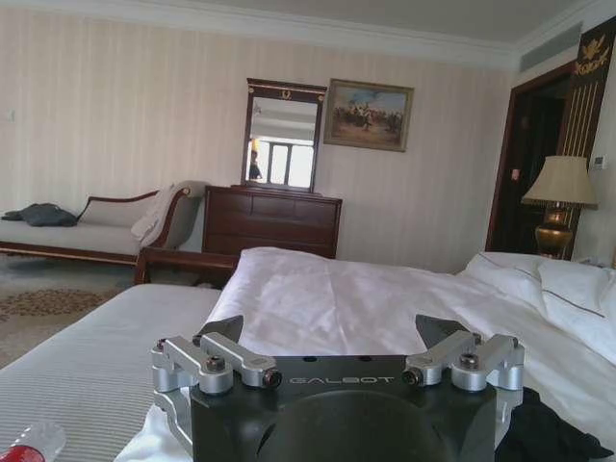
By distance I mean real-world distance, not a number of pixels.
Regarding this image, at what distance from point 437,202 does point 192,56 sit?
2.686 metres

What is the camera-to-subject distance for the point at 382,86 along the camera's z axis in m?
3.542

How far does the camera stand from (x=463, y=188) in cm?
370.5

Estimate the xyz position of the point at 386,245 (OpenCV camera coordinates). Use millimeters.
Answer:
(759, 89, 3745)

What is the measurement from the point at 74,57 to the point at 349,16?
2498 millimetres

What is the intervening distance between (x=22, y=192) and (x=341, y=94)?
10.212ft

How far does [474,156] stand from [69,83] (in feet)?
12.630

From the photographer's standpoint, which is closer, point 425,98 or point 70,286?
point 70,286

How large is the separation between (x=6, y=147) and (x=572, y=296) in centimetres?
439.3

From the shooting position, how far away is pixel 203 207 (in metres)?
3.372

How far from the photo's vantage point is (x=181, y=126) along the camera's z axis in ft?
11.522

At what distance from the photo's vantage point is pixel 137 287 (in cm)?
157.9

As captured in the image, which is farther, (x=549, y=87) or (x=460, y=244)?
(x=460, y=244)

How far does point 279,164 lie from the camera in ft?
11.716

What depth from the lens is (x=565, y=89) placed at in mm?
3222

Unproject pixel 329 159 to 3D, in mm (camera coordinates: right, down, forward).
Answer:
(192, -740, 3616)

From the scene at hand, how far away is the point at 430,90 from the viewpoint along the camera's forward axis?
3577 millimetres

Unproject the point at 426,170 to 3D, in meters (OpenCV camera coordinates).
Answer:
(1.138, -0.641, 3.671)

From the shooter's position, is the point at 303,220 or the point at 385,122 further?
the point at 385,122

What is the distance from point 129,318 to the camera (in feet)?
4.071

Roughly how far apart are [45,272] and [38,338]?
1360 millimetres
